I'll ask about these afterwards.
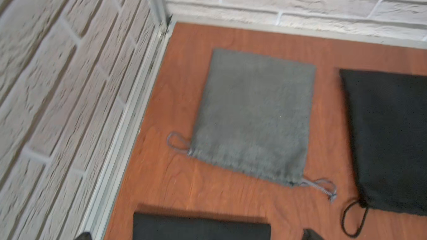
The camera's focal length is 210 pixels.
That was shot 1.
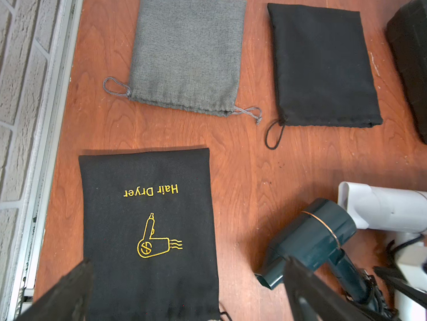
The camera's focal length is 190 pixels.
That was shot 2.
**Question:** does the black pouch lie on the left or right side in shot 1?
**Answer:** right

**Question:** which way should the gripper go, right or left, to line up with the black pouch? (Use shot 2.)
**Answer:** left

